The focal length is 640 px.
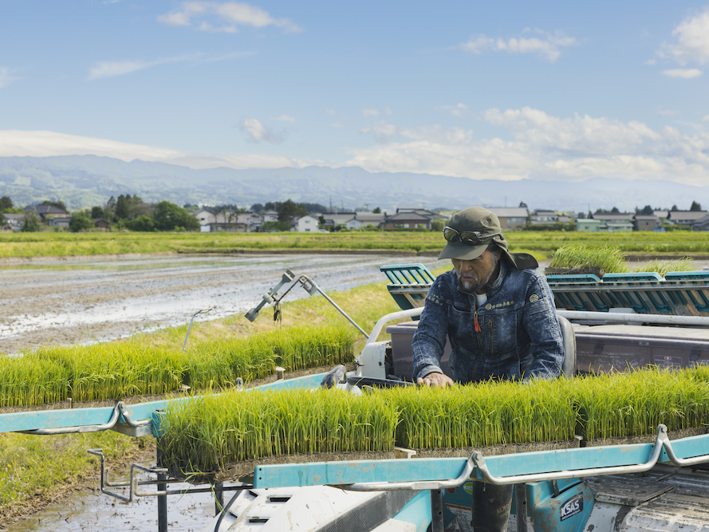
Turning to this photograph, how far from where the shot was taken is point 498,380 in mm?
3519

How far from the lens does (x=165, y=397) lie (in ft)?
14.1

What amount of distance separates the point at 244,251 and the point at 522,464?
165 ft

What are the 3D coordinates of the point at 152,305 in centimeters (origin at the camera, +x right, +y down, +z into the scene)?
(-615, 122, 1950)

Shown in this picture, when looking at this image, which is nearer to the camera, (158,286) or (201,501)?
(201,501)

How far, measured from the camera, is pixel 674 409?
3139mm

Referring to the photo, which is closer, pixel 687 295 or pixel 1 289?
pixel 687 295

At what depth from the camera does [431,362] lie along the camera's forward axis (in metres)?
3.51

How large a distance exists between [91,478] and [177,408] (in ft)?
14.6

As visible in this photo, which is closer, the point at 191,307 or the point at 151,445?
the point at 151,445

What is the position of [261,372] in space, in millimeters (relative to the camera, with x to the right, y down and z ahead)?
(-746, 855, 5110)

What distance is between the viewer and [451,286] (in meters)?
3.58

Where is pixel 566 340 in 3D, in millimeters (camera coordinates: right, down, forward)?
(1222, 427, 3667)

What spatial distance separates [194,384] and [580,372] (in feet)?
9.02

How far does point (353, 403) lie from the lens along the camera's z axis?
2969 mm

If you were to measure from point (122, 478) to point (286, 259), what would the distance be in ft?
123

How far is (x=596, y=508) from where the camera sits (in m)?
3.62

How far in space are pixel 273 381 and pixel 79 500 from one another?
2559 millimetres

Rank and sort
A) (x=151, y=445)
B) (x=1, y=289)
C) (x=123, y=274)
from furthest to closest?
(x=123, y=274)
(x=1, y=289)
(x=151, y=445)

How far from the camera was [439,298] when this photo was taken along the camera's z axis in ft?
11.8

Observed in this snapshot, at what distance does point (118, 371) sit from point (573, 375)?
3040 millimetres

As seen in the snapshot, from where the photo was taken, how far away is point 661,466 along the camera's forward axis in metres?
3.83

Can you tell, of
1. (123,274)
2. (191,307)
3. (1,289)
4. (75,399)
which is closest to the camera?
(75,399)
